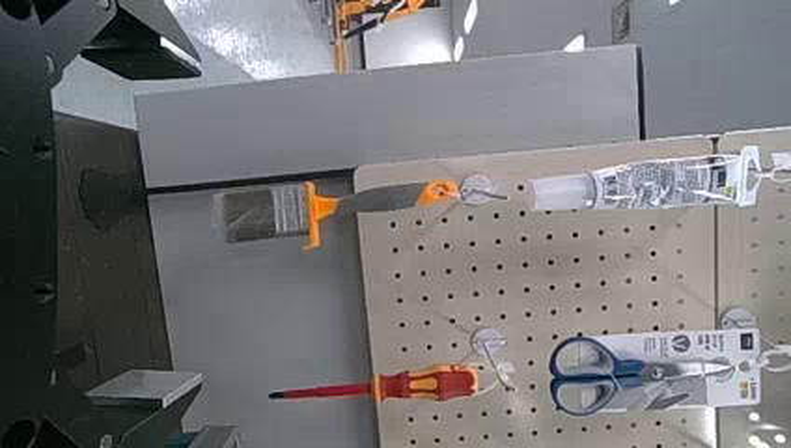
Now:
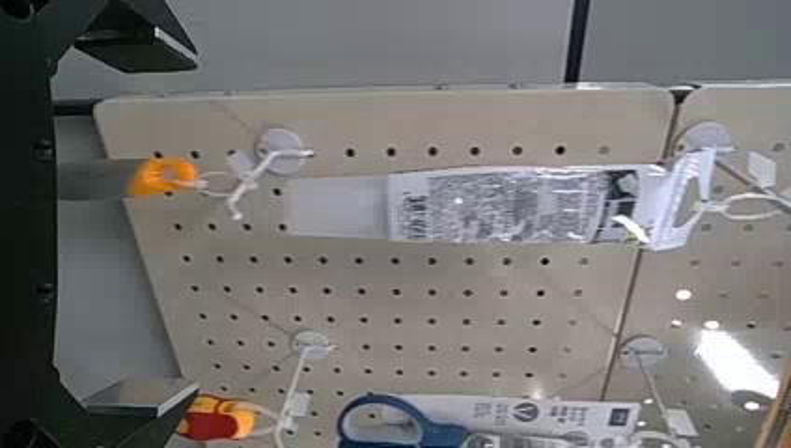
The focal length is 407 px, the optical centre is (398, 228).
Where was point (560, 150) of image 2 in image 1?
hidden
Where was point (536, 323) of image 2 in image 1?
[654, 304]
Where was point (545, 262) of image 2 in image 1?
[653, 254]
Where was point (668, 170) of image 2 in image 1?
[738, 156]
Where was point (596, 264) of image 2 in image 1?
[688, 252]
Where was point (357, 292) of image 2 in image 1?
[523, 290]
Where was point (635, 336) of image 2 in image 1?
[728, 308]
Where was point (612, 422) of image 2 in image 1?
[743, 346]
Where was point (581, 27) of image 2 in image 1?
[642, 111]
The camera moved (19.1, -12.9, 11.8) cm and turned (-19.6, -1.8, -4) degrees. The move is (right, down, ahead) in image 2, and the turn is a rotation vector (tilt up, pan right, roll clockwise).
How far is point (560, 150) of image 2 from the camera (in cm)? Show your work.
In image 1: hidden, so can't triangulate
Depth by eye ≈ 27.6 cm
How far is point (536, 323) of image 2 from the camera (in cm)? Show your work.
In image 1: (654, 304)
Lens distortion: small
With the camera's turn undone = (654, 304) rotated by (19.6, 1.8, 4) degrees = (668, 182)
Disparity in y = 182 − 323 = -141 px
Pixels from centre = 182 − 228 = -46 px
Depth = (focal length × move down − pixels from centre × move ahead) / disparity = (407 × (-12.9) − (-46) × 11.8) / (-141) = (-5250.3 − (-542.8)) / (-141) = -4707.5 / (-141) = 33.4 cm
